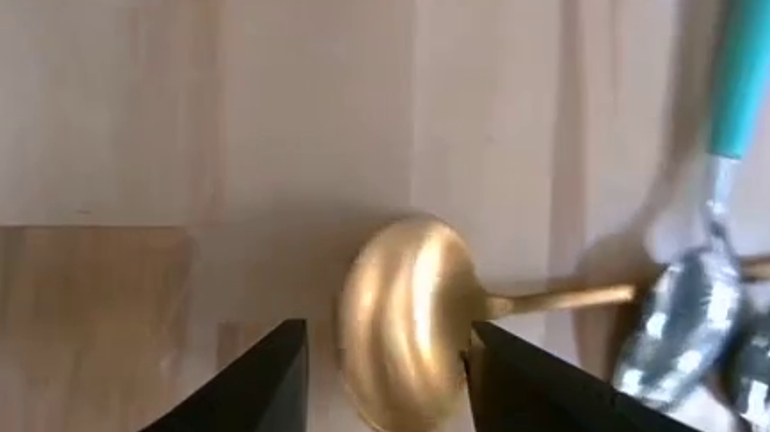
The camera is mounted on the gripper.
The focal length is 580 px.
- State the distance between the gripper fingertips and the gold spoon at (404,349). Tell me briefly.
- The distance separating the gold spoon at (404,349) from the fingertips is 1.3 centimetres.
